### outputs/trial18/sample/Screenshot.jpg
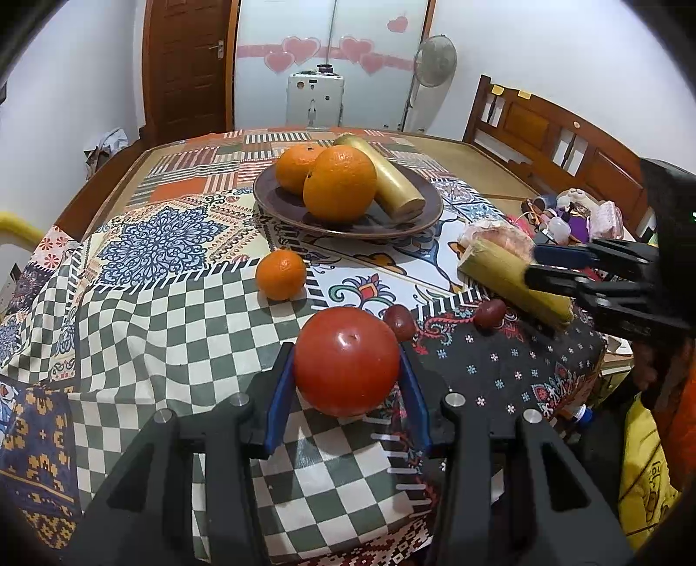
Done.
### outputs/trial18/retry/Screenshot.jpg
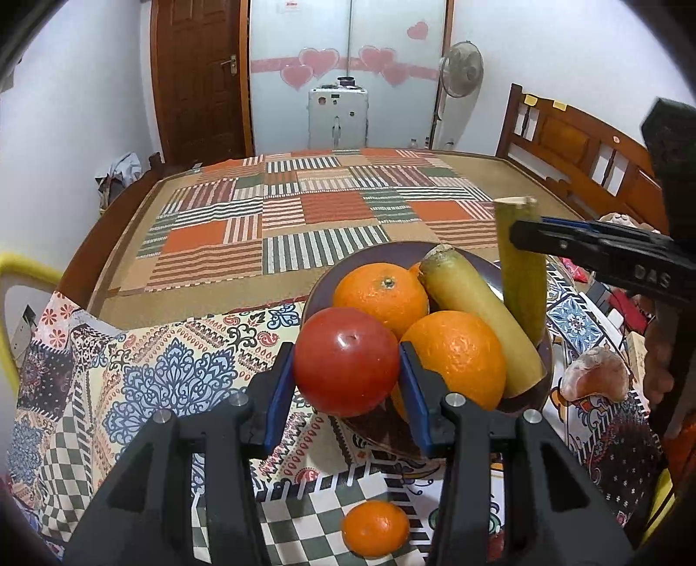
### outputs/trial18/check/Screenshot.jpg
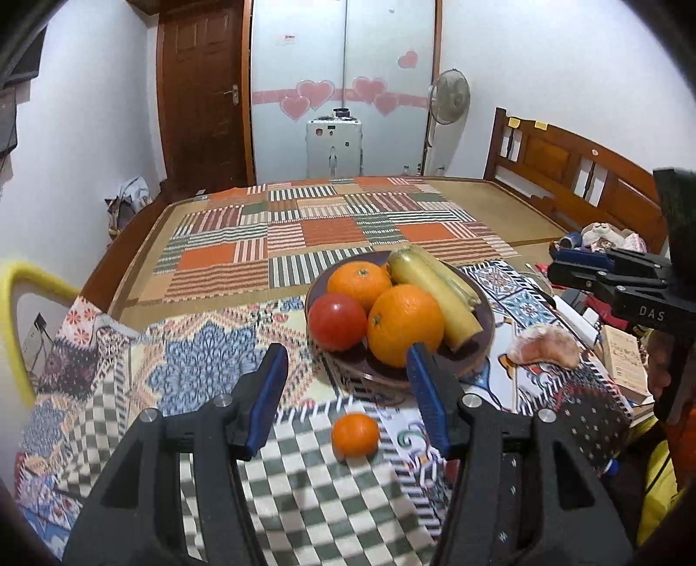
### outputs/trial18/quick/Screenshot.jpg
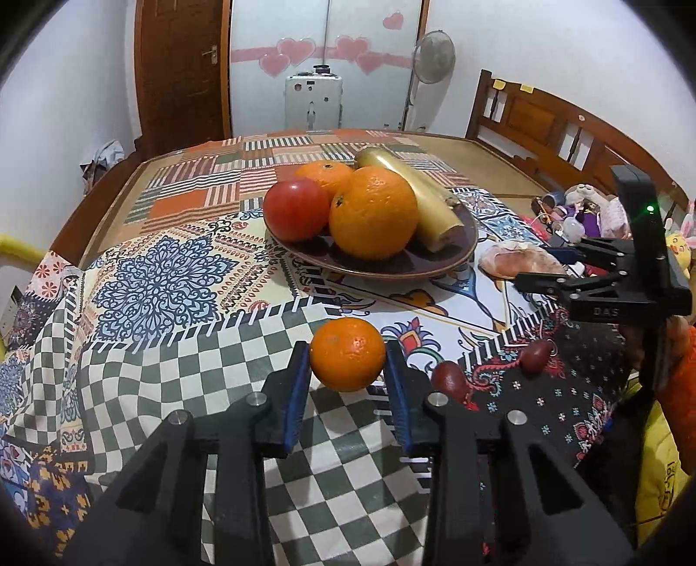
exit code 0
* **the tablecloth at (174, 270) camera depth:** 198 mm.
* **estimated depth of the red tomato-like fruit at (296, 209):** 171 mm.
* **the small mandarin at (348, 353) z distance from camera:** 104 mm.
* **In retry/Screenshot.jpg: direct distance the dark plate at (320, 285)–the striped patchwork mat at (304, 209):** 551 mm.
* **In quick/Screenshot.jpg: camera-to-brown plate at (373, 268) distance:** 183 mm.
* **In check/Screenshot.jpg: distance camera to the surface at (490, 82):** 1247 mm.
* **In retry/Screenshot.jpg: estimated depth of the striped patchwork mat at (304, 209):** 712 mm.
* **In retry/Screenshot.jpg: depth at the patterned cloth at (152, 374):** 164 mm.
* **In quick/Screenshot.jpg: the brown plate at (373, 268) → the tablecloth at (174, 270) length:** 170 mm.
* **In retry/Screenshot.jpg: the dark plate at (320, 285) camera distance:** 208 mm.
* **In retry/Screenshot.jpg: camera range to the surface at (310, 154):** 1065 mm.
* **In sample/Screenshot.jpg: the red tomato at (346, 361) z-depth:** 94 mm.
